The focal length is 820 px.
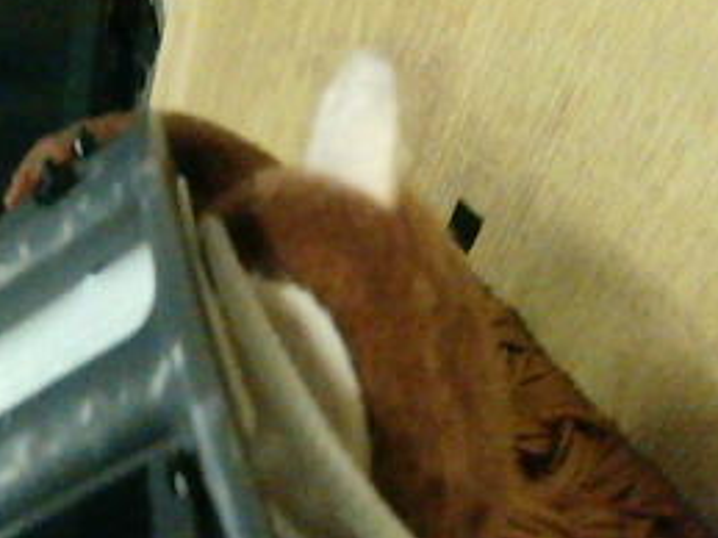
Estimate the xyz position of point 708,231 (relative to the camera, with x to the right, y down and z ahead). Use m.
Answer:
(0.068, -0.009, 0.190)

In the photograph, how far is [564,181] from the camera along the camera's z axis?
0.734 ft

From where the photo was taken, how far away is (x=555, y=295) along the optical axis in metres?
0.227

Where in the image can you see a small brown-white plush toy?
[386,320]

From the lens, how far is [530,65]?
0.759 ft

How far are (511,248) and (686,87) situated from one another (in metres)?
0.064

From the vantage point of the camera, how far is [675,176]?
0.642 feet

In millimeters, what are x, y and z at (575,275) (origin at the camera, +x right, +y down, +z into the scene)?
(50, 1, 221)

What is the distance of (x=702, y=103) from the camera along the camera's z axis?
0.622 feet

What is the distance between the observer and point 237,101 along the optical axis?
0.405 meters

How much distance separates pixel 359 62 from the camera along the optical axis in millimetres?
307

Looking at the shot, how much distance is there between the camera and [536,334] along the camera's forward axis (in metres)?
0.233
